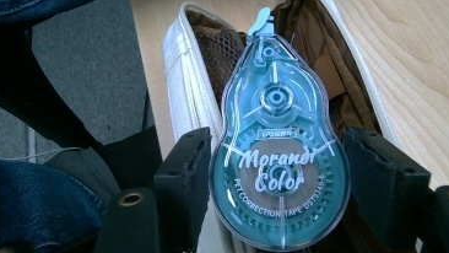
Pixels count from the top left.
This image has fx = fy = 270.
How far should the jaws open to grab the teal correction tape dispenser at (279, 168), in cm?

About 3.9 cm

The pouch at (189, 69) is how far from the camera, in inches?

About 5.5 in

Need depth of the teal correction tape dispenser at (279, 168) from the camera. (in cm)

About 8.4 cm

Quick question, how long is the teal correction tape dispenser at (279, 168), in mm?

About 65 mm

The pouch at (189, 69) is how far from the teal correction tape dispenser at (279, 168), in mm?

About 82 mm

